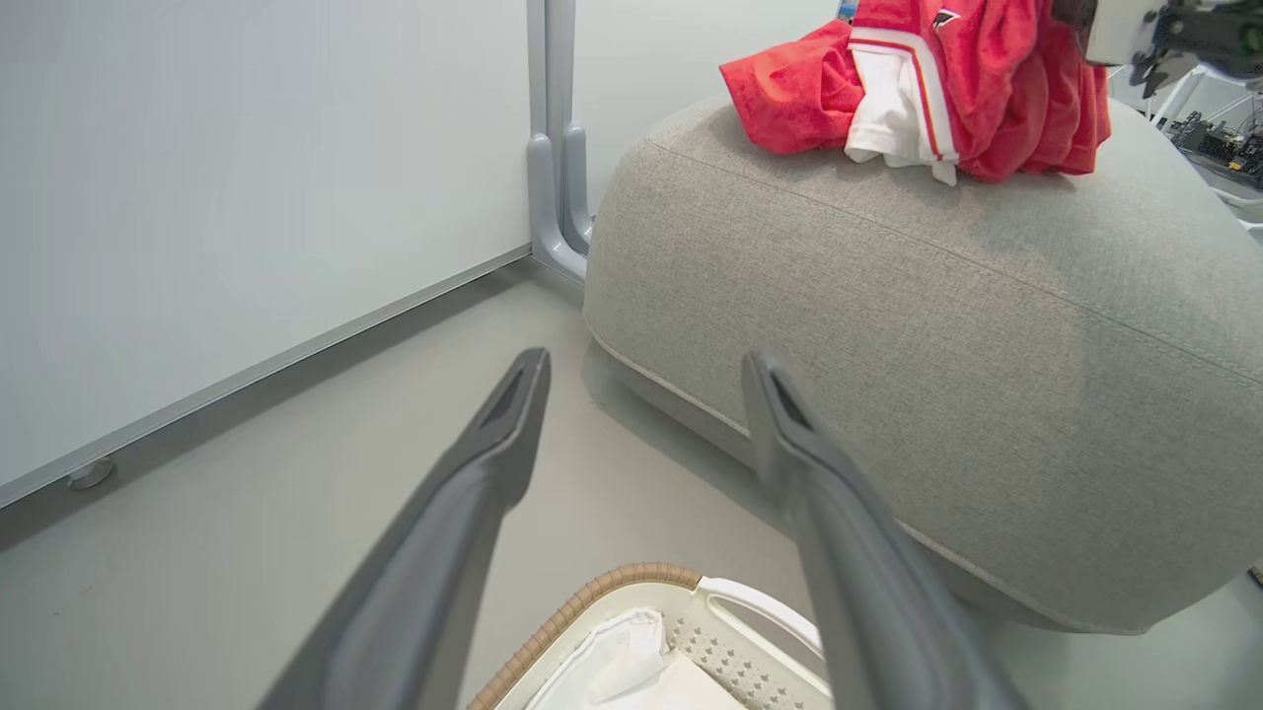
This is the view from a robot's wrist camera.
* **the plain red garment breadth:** 86 millimetres
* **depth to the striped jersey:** 285 millimetres
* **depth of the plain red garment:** 330 millimetres
